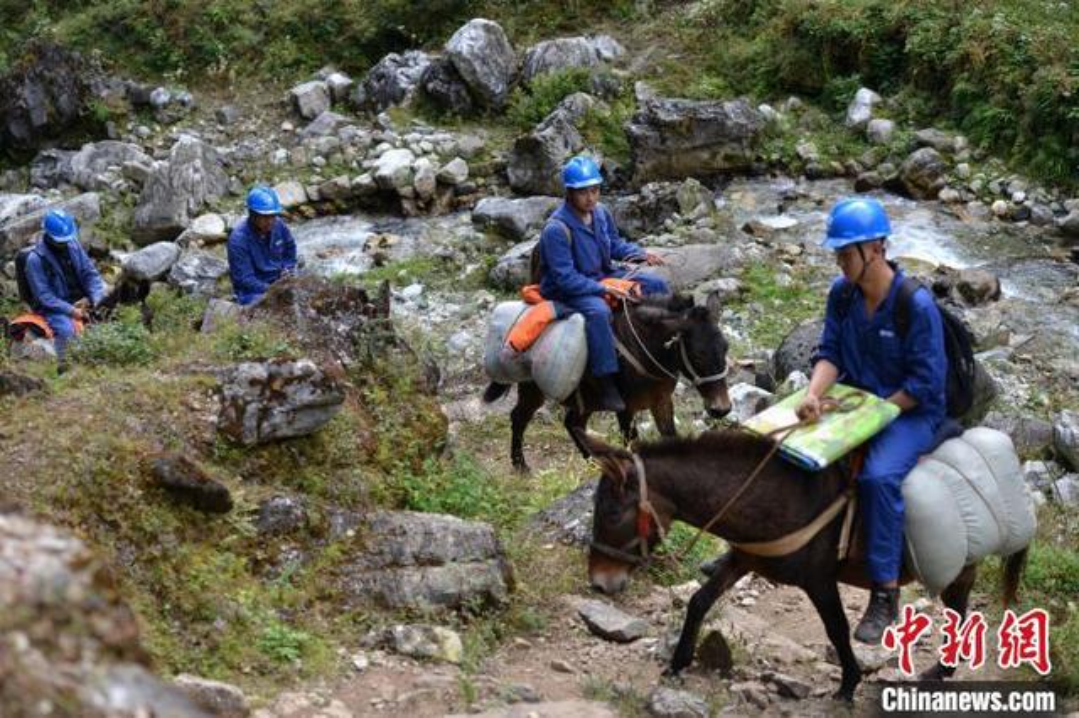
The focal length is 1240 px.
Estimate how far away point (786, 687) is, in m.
6.266
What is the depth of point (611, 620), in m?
6.766
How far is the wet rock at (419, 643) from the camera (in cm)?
609.0
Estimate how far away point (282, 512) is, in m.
6.516
